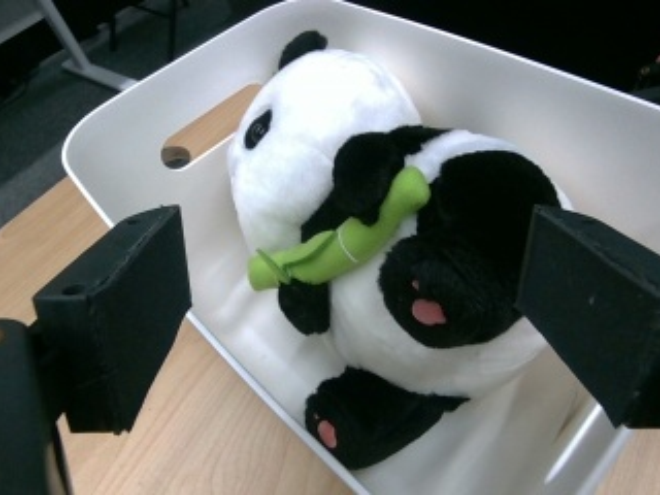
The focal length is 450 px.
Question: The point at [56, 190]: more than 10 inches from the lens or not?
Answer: yes

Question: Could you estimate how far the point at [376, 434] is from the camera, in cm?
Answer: It's roughly 21.9 centimetres from the lens.

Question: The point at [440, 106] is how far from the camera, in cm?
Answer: Estimated at 24.2 centimetres.

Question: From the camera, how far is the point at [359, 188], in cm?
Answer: I'd estimate 18.9 centimetres.

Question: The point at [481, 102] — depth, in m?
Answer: The depth is 0.223 metres.

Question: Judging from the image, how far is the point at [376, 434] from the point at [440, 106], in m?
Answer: I get 0.174 metres.

